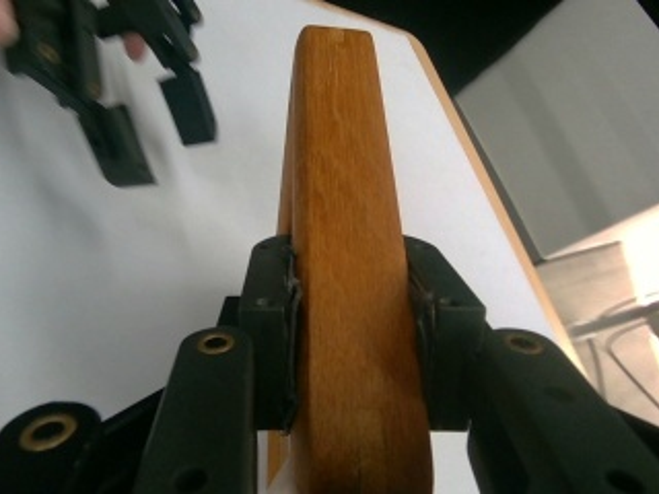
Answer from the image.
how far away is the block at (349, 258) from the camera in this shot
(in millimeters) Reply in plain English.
Roughly 89 millimeters from the viewpoint.

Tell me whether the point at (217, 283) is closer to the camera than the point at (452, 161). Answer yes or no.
yes

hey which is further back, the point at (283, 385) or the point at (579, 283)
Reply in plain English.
I think the point at (579, 283).

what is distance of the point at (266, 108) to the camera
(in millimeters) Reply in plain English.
I'd estimate 345 millimeters.

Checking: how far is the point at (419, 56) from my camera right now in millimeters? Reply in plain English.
Looks like 537 millimeters.

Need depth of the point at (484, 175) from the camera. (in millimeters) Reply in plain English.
About 502 millimeters.

